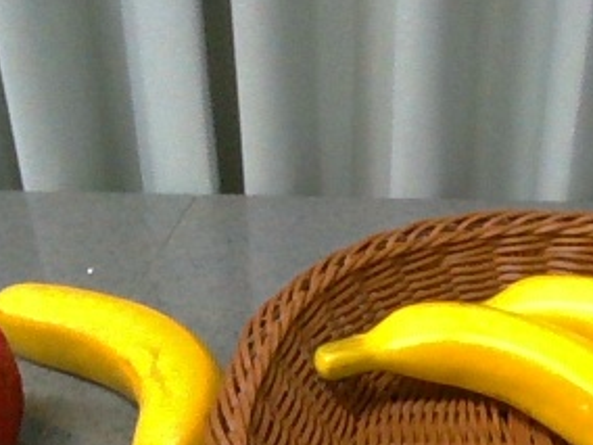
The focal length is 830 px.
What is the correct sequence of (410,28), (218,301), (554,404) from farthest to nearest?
1. (410,28)
2. (218,301)
3. (554,404)

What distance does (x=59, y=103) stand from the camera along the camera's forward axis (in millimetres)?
659

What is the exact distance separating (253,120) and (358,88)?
0.083m

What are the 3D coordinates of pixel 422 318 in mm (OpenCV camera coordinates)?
(56, 42, 362)

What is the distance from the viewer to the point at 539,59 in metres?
0.617

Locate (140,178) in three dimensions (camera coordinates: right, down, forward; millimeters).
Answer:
(-126, -34, 701)

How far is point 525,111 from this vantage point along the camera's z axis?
63.7 cm

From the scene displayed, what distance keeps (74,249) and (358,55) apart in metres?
0.251

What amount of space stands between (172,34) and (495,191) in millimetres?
273

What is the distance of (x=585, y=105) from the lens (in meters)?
0.610

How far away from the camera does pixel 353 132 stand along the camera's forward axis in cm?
66.5

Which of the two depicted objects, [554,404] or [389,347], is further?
[389,347]

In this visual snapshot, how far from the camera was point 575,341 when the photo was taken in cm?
34.1

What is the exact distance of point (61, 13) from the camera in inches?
25.24

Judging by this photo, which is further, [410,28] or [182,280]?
[410,28]

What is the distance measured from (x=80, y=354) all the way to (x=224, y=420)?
0.145 meters

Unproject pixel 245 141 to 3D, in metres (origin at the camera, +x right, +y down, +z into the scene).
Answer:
(-0.038, -0.060, 0.650)

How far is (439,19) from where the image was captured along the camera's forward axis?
59.5cm

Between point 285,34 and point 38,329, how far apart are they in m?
0.300

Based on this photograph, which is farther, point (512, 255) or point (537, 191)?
point (537, 191)

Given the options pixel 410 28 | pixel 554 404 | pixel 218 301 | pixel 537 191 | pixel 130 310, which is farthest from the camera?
pixel 537 191

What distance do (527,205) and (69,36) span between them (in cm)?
36.8

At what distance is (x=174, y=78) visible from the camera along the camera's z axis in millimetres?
633
